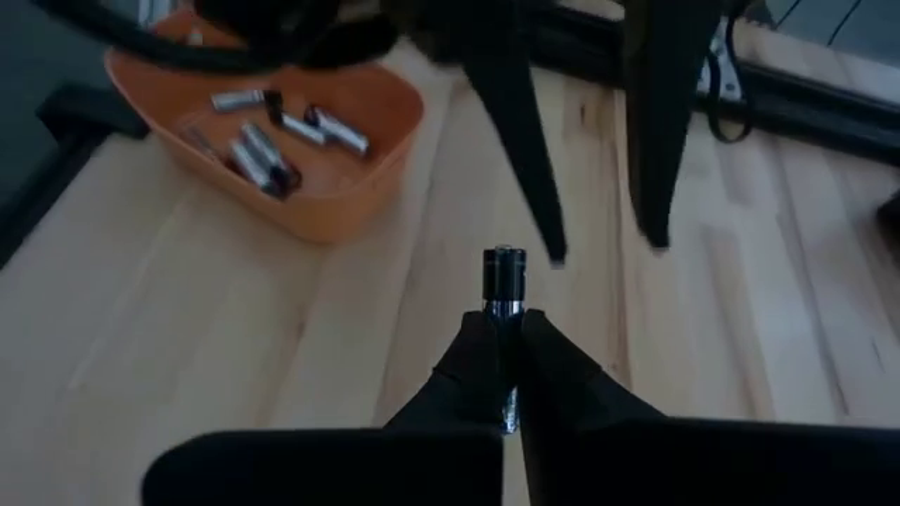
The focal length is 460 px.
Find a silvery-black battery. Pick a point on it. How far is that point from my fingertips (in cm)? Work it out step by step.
Where the fingertips would meet: at (498, 334), depth ≈ 10.9 cm
Silvery-black battery: at (317, 117), depth ≈ 29.8 cm
Ahead = object depth − fingertip depth = 29.8 − 10.9 = 18.9 cm
Right of the fingertips ≈ -9.9 cm
Down from the fingertips ≈ -10.8 cm
Total distance = √(ahead² + right² + down²) = √(18.9² + (-9.9)² + (-10.8)²) = 23.9 cm
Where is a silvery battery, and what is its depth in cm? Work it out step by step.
Location: (232, 100)
Edges: (213, 104), (263, 97)
Size in pixels = √((263 − 213)² + (104 − 97)²) = 50 px
True size ≈ 3.1 cm
Distance = focal length × true size ÷ size in pixels = 460 × 3.1 ÷ 50 = 28.5 cm
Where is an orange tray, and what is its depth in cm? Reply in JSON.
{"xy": [317, 211], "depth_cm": 23.3}
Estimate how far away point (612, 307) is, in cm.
28.7
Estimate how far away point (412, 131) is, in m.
0.247
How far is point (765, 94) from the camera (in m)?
0.421
